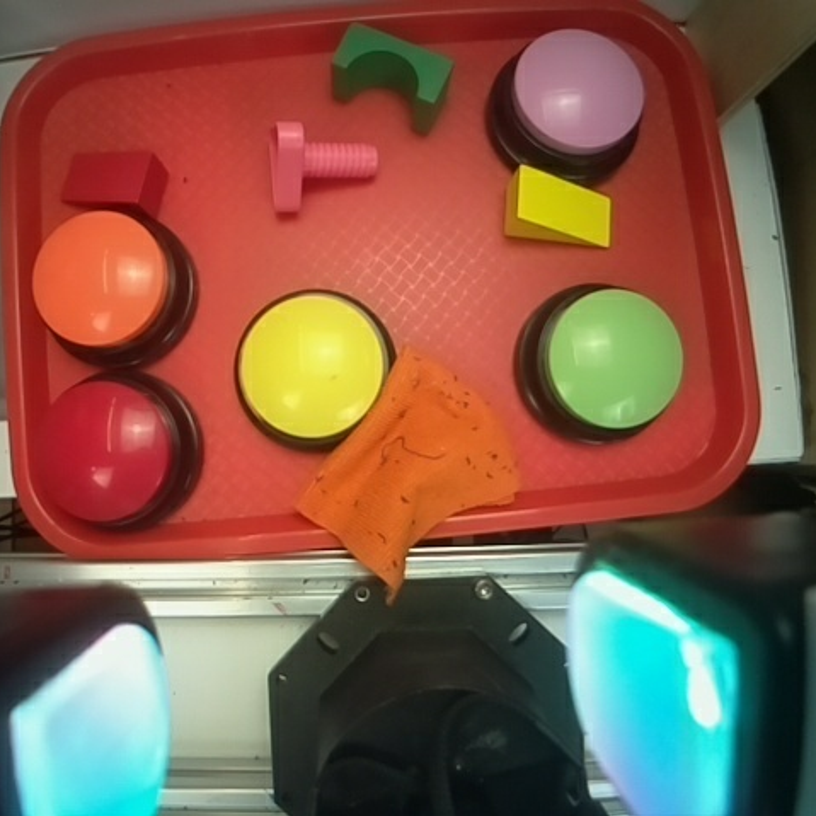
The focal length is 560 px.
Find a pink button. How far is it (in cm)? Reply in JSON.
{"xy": [573, 94], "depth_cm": 28.1}
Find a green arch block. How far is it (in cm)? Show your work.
Position in the image: (392, 72)
Endpoints: (336, 53), (443, 99)
Size in the image = √((443 − 336)² + (99 − 53)²) = 116 px
True size ≈ 6.1 cm
Distance = focal length × true size / size in the image = 560 × 6.1 / 116 = 29.4 cm
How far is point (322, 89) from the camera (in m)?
0.31
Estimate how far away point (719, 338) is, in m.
0.30
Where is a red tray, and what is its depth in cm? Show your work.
Position in the image: (232, 501)
Endpoints: (5, 309), (734, 240)
Size in the image = √((734 − 5)² + (309 − 240)²) = 732 px
True size ≈ 39.6 cm
Distance = focal length × true size / size in the image = 560 × 39.6 / 732 = 30.3 cm
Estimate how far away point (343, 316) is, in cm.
27.1
